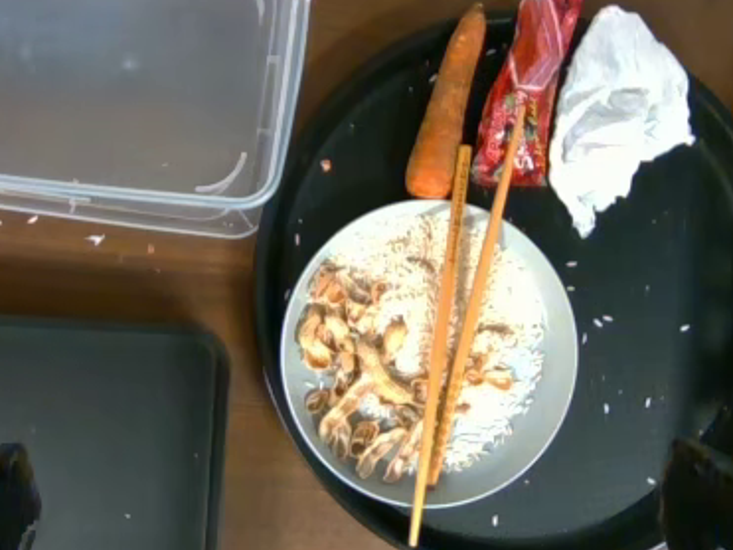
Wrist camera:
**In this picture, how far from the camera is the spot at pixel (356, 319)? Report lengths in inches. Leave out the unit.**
15.5

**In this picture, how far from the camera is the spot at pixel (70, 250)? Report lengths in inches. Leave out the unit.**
15.1

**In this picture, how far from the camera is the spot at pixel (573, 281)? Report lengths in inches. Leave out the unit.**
17.2

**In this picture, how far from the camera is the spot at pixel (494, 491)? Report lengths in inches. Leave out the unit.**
16.6

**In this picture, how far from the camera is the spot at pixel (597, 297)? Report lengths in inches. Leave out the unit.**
17.3

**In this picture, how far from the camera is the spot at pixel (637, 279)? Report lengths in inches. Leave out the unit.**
17.5

